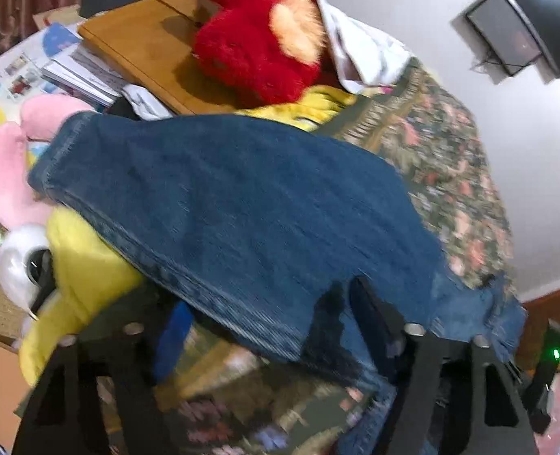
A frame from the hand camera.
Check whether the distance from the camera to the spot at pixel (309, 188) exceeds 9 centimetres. Yes
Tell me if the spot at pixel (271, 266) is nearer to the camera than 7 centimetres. No
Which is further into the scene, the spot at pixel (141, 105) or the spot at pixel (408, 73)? spot at pixel (408, 73)
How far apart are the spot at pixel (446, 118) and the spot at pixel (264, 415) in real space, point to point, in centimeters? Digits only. 66.6
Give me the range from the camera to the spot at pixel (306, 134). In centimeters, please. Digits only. 18.3
